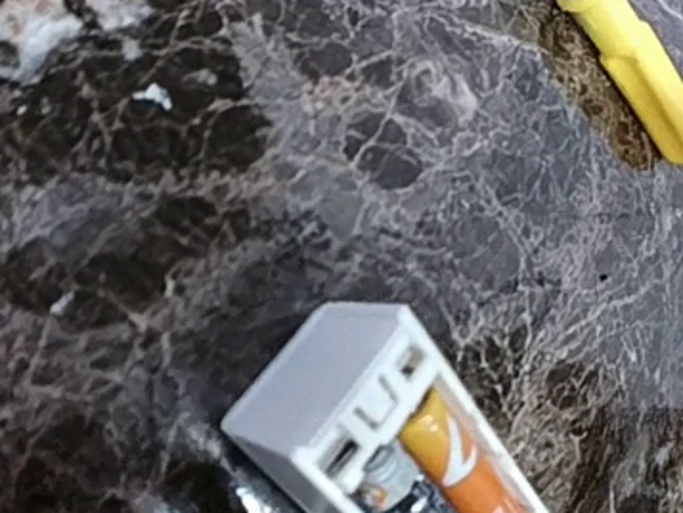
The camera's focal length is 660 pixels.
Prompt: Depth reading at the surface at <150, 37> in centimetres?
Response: 9.7 cm

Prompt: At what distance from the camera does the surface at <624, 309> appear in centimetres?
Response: 18.6 cm

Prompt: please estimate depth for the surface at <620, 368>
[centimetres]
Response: 18.4 cm

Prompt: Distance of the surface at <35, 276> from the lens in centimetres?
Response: 8.5 cm

